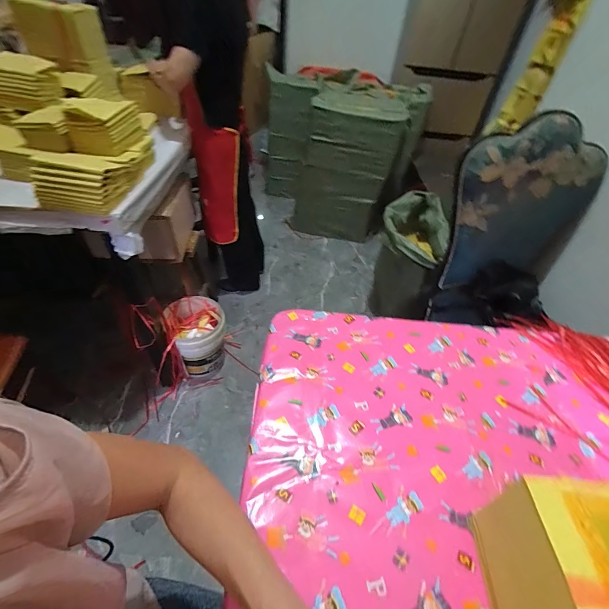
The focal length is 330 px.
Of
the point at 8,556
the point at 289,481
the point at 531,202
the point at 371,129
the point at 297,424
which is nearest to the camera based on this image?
the point at 8,556

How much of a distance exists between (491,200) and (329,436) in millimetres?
951

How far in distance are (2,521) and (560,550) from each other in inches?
18.32

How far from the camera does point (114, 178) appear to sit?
807 millimetres

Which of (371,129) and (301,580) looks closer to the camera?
(301,580)

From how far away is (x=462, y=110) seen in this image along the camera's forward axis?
2009 millimetres

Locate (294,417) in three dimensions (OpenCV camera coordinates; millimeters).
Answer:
(-16, 193, 564)

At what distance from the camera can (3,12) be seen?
4.721 feet

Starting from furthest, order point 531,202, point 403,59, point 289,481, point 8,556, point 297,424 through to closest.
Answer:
point 403,59
point 531,202
point 297,424
point 289,481
point 8,556

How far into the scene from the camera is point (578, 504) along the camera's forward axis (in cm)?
36.5

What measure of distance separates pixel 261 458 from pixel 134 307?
2.504 feet

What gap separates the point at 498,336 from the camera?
28.72 inches

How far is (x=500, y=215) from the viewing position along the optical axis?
1128 mm

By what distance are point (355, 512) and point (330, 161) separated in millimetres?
1832

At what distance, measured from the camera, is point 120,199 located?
33.19 inches

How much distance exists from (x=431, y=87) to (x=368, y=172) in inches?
26.93

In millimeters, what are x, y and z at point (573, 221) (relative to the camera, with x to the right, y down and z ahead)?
(906, -280, 1111)

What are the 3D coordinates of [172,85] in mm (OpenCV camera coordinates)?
(-448, -744, 1123)

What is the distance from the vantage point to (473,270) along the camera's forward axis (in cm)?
126.6

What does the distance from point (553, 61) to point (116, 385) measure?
2736 millimetres

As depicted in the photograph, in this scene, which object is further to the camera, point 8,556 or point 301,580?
point 301,580

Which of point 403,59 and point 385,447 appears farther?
point 403,59

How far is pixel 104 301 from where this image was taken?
56.15 inches
